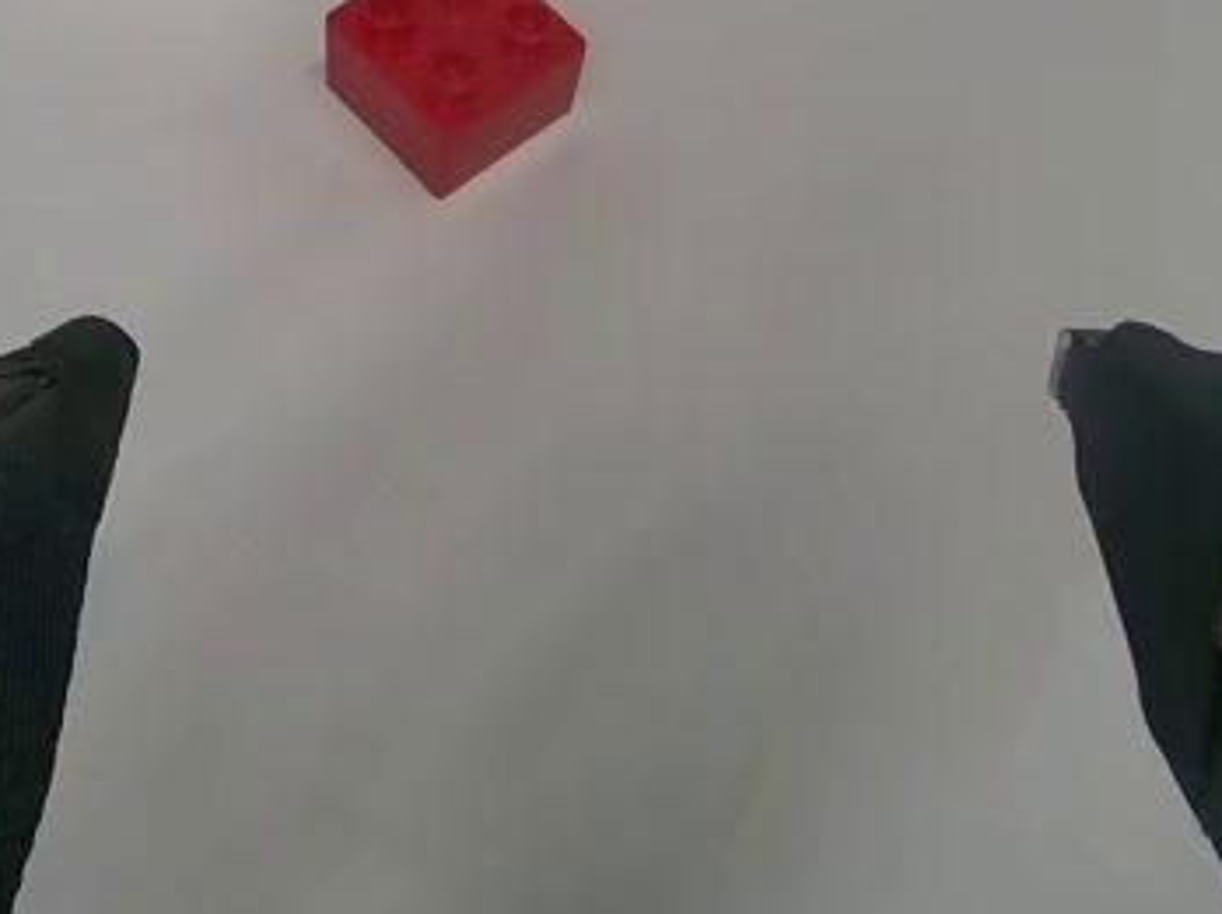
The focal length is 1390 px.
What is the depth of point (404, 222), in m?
0.23
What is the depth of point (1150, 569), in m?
0.09
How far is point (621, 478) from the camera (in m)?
0.21
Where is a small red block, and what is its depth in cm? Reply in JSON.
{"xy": [449, 54], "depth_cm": 22.6}
